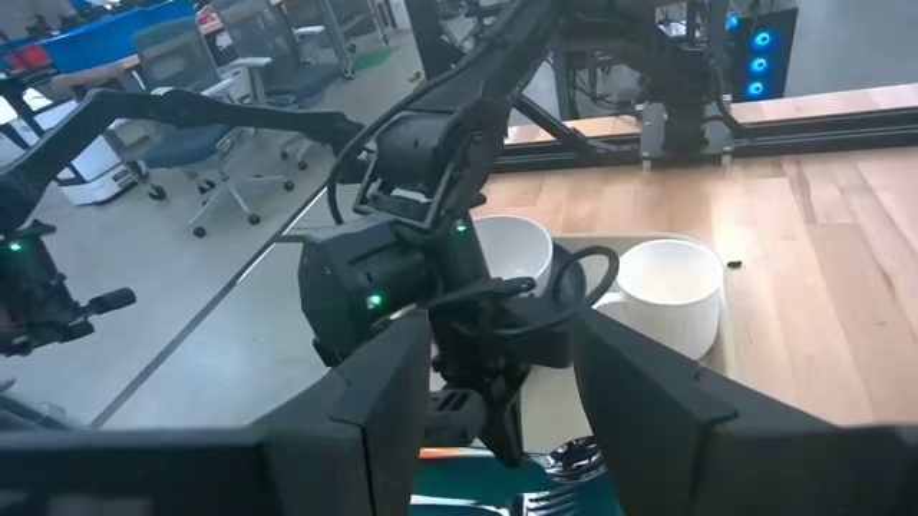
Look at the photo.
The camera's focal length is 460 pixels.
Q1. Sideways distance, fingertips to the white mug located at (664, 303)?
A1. right: 15.8 centimetres

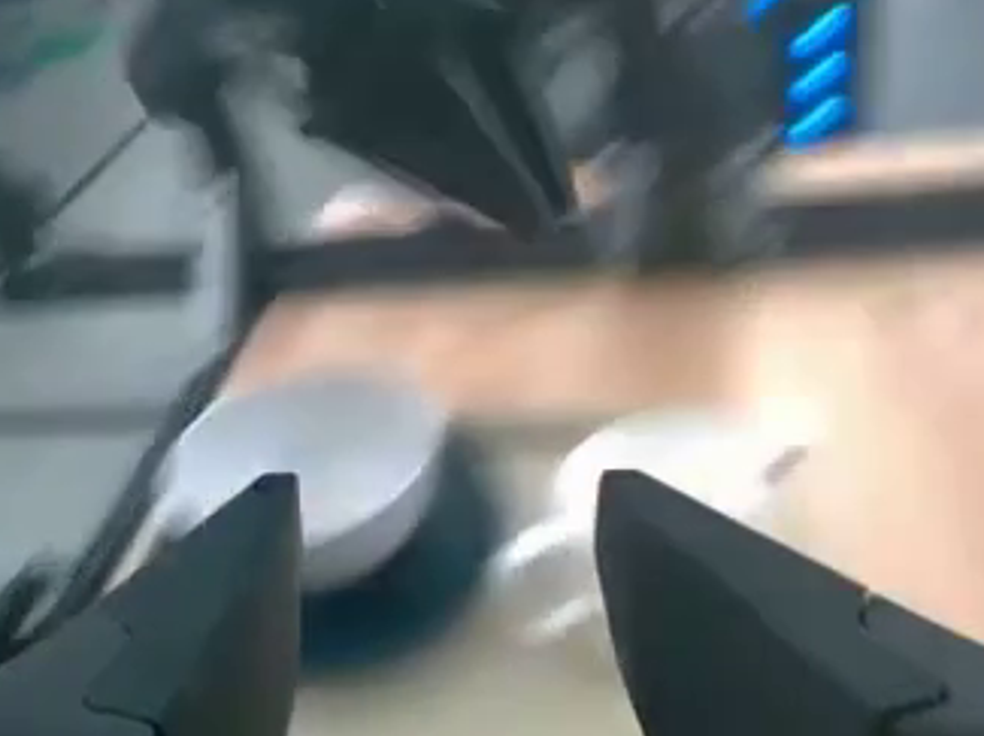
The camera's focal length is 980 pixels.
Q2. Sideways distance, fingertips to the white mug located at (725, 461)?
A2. right: 15.1 centimetres

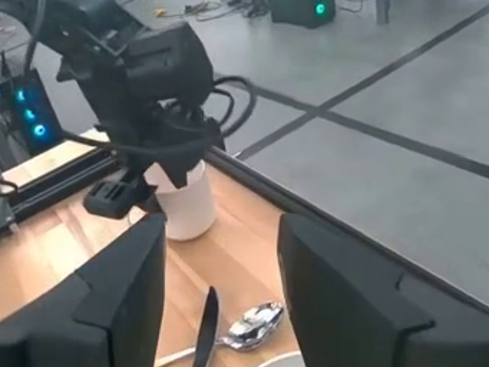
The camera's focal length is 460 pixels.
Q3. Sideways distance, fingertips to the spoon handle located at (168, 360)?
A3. left: 2.1 centimetres

